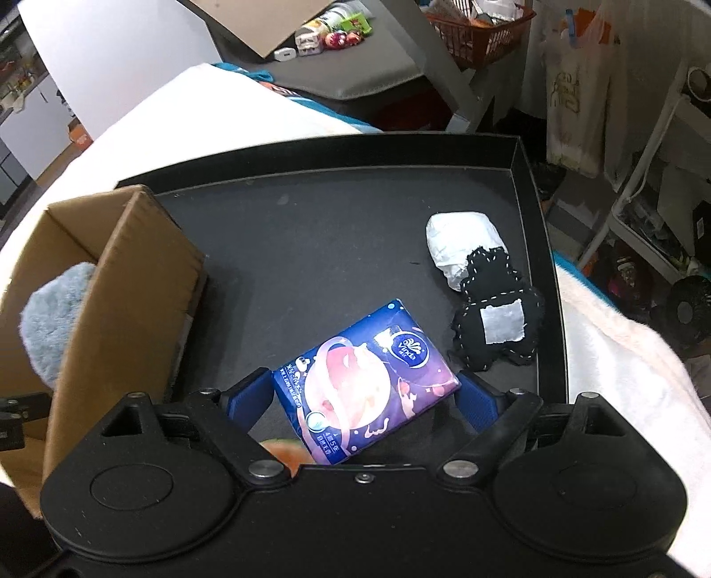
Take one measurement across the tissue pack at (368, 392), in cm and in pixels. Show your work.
Real size ≈ 4.3 cm
Opposite edges: (336, 336), (391, 431)
Size in pixels = √((391 - 336)² + (431 - 336)²) = 110 px
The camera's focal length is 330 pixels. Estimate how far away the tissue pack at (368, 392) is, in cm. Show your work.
Depth = focal length · real size / size in pixels = 330 · 4.3 / 110 = 12.9 cm
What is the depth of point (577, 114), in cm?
35.7
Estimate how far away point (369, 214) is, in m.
0.239
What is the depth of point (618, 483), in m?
0.041
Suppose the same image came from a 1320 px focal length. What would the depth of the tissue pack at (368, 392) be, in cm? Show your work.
Depth = focal length · real size / size in pixels = 1320 · 4.3 / 110 = 51.6 cm
